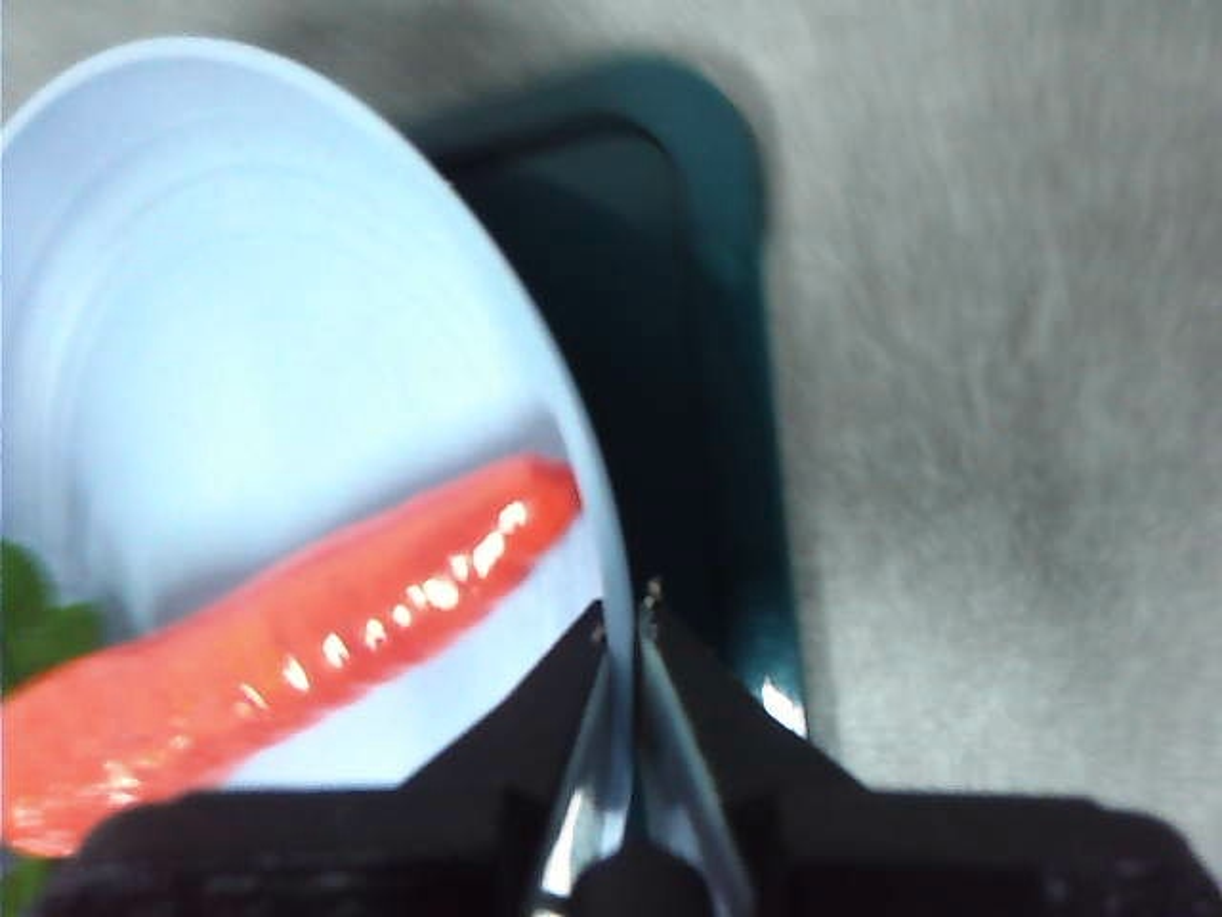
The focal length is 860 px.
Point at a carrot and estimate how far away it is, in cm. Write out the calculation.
Location: (142, 721)
Edges: (250, 582), (317, 717)
Apparent span = √((317 - 250)² + (717 - 582)²) = 151 px
True span ≈ 2.7 cm
Depth = focal length · true span / apparent span = 860 · 2.7 / 151 = 15.4 cm
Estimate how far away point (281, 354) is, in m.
0.177
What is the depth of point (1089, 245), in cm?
12.8
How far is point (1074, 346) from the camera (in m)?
0.129
